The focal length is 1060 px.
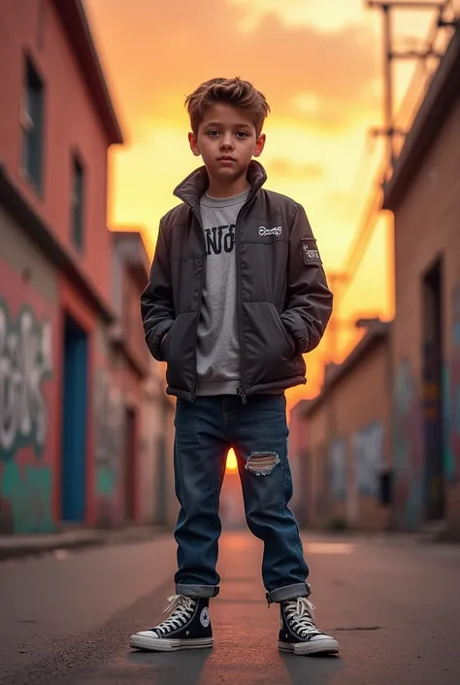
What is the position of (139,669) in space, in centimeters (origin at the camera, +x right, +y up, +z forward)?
(-25, -90, 291)

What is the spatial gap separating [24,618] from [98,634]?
63cm

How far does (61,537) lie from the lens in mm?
12125

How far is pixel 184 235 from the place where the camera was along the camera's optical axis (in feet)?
11.7

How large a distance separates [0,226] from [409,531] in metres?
10.3

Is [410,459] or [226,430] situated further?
[410,459]

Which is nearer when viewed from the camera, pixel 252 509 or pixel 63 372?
pixel 252 509

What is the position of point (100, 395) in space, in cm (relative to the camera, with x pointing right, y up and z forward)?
(-239, -99, 1966)

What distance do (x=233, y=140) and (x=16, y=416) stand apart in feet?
28.8

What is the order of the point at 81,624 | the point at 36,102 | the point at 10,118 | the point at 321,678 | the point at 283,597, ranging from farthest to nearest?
the point at 36,102
the point at 10,118
the point at 81,624
the point at 283,597
the point at 321,678

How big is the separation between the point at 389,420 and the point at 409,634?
67.2 feet

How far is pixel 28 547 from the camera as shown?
912 centimetres

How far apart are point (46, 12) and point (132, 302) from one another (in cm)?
1558

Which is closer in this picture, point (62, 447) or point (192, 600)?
point (192, 600)

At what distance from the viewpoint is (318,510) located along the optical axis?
44531mm

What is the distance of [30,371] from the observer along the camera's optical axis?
1253 centimetres

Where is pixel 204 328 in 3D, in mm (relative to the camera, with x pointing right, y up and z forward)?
(-84, 44, 3480)

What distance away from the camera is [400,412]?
64.4 ft

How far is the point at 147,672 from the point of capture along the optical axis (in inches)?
113

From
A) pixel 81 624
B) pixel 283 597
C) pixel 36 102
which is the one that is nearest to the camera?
pixel 283 597

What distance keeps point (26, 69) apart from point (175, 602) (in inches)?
445

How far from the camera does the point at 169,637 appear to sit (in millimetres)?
3330

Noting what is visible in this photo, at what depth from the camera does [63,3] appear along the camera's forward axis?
48.7 ft
